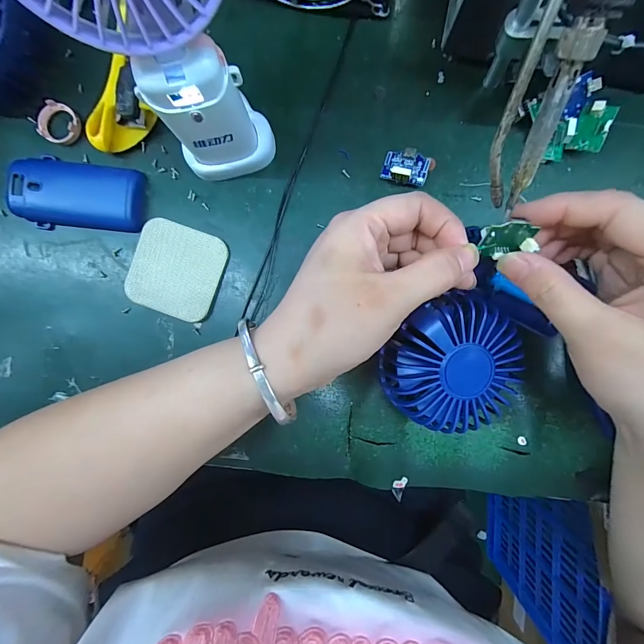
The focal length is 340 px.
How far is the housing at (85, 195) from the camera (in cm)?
24.7
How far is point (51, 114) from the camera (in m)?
0.246
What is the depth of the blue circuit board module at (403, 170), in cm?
24.2
